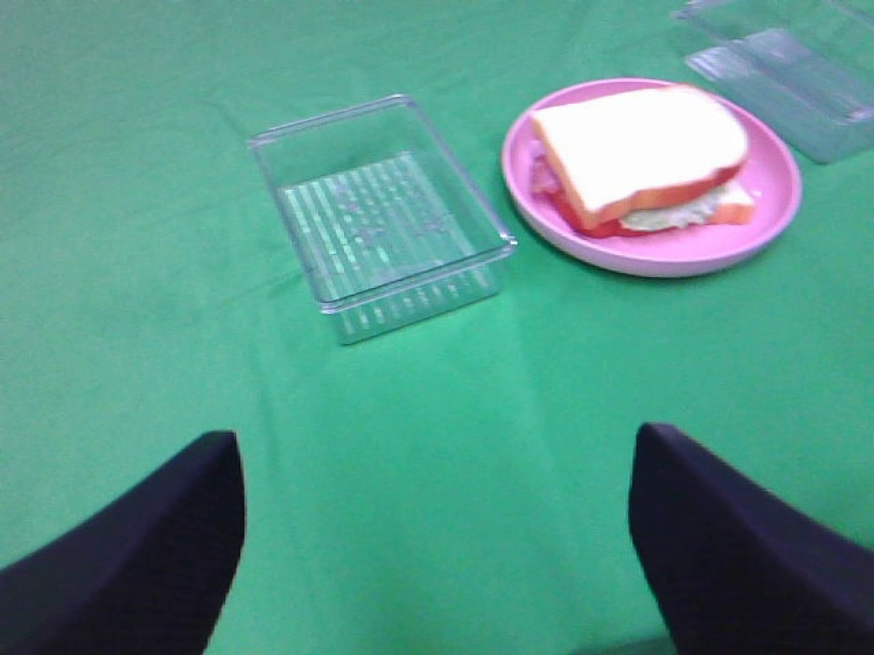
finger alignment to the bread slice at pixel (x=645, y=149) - Right: 15.4 cm, up: 0.1 cm.
